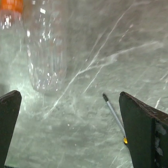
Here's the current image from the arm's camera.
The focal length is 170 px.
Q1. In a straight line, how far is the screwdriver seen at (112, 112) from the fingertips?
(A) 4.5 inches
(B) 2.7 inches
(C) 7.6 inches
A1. (C)

